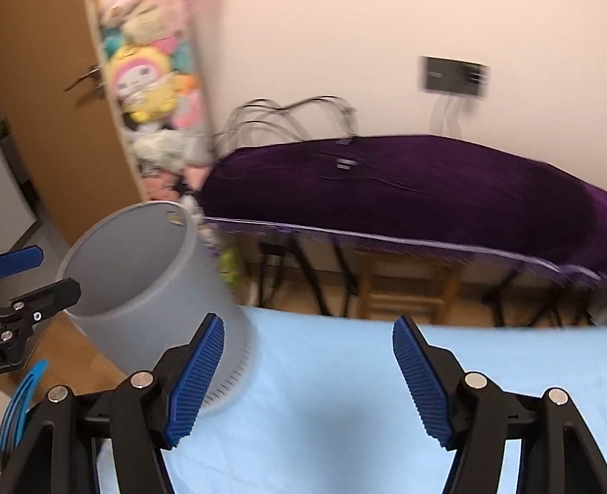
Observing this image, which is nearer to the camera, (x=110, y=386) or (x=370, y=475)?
(x=370, y=475)

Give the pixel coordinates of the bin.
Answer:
[148,281]

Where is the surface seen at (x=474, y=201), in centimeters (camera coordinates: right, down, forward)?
(35.9, -9.5, 57.1)

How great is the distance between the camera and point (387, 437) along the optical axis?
1.291ft

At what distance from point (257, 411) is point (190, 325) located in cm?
21.8

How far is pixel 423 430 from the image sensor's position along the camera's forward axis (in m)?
0.391

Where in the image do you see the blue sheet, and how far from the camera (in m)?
(508, 370), 0.431 m

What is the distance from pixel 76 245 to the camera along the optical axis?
37.1cm

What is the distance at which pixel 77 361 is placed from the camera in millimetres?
1048

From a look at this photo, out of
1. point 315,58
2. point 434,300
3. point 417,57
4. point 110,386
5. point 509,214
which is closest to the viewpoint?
point 509,214

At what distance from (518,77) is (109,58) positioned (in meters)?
1.015

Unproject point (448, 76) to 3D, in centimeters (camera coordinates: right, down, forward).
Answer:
(36.1, -42.5, 62.1)

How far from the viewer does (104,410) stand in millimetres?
66

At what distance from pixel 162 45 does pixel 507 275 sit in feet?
4.329

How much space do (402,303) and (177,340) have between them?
759 mm

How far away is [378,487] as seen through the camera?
1.102 ft

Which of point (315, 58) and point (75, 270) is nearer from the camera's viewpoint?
point (75, 270)

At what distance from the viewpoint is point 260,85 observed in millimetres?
764

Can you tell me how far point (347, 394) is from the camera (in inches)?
18.08
